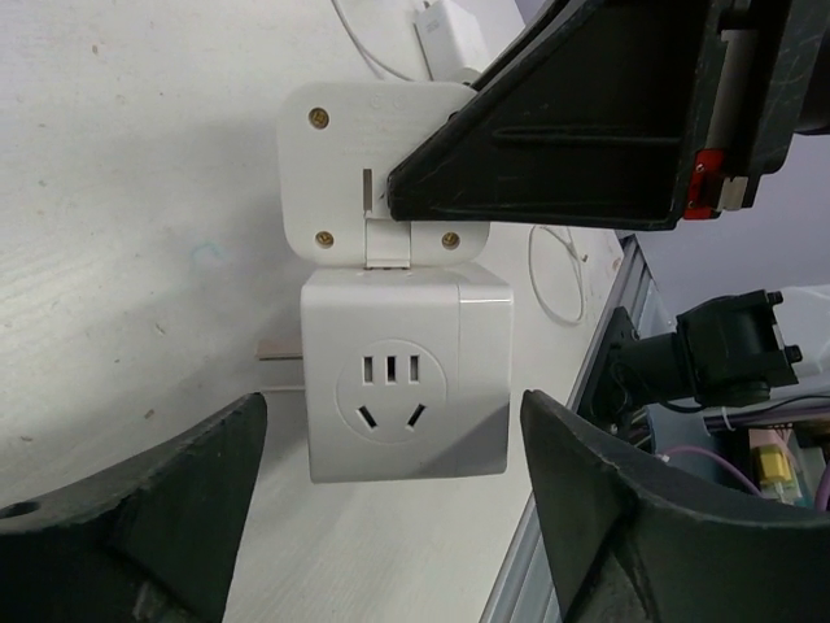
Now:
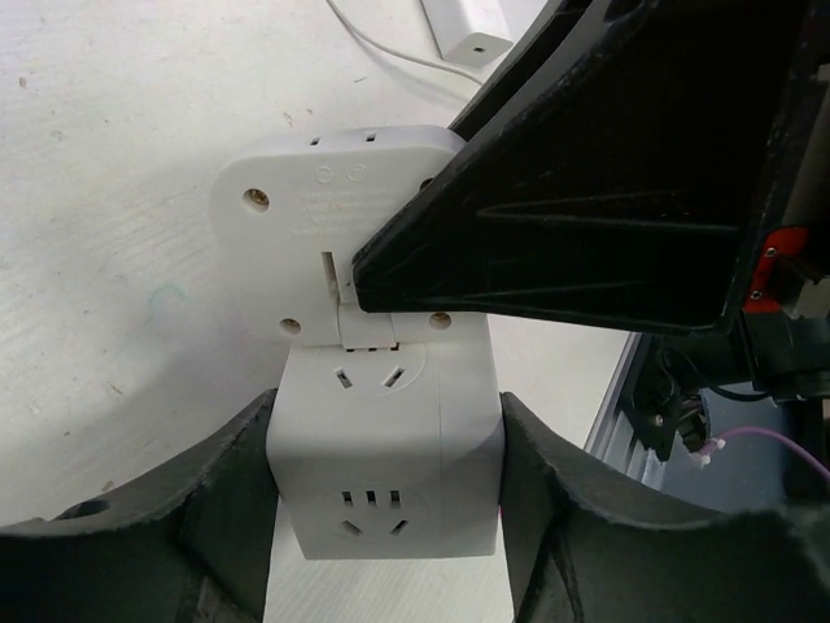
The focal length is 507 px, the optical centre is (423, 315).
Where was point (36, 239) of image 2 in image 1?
[100, 185]
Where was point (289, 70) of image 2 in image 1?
[311, 76]
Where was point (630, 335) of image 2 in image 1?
[589, 350]
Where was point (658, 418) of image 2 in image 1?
[613, 427]
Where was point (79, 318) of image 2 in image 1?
[132, 260]
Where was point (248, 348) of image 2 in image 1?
[272, 310]
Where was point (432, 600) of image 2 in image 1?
[423, 565]
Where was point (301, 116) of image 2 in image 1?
hidden
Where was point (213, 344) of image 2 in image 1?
[243, 302]
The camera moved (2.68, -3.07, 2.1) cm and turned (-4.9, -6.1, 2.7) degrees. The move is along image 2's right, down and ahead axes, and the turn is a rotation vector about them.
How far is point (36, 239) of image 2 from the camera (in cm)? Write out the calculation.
Match in image 1: (100, 185)
Lens distortion: small
With the camera's turn undone = (100, 185) rotated by (4.9, 6.1, -2.7) degrees = (158, 161)
Shift in x = 158 - 36 = 122 px
Pixels from centre = 158 - 423 = -265 px
Depth = (focal length * move right - pixels from centre * move ahead) / shift = (507 * 2.68 - (-265) * 2.1) / 122 = (1358.76 - (-556.5)) / 122 = 1915.26 / 122 = 15.7 cm
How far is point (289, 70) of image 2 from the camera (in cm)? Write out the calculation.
Match in image 1: (311, 76)
Lens distortion: small
With the camera's turn undone = (311, 76) rotated by (4.9, 6.1, -2.7) degrees = (350, 30)
Shift in x = 350 - 289 = 61 px
Pixels from centre = 350 - 423 = -73 px
Depth = (focal length * move right - pixels from centre * move ahead) / shift = (507 * 2.68 - (-73) * 2.1) / 61 = (1358.76 - (-153.3)) / 61 = 1512.06 / 61 = 24.8 cm
